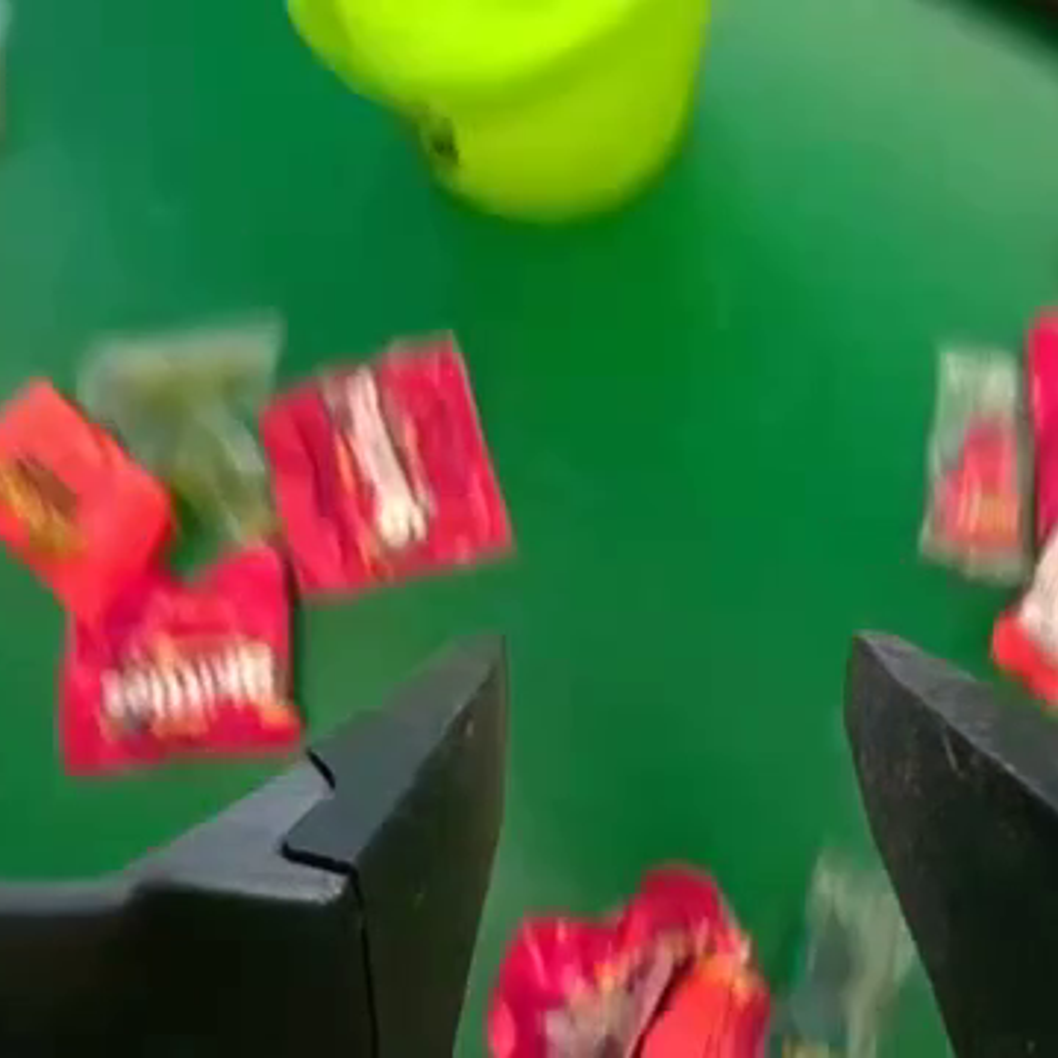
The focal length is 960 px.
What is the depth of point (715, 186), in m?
0.360
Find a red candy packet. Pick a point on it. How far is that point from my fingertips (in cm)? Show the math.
Where the fingertips would meet: at (702, 684), depth ≈ 10.9 cm
Red candy packet: at (177, 671), depth ≈ 31.1 cm
Forward = object depth − fingertip depth = 31.1 − 10.9 = 20.2 cm
Right of the fingertips ≈ -15.1 cm
Down from the fingertips ≈ 3.1 cm
Straight-line distance = √(forward² + right² + down²) = √(20.2² + (-15.1)² + 3.1²) = 25.4 cm
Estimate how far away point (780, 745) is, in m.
0.305
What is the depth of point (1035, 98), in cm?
36.1
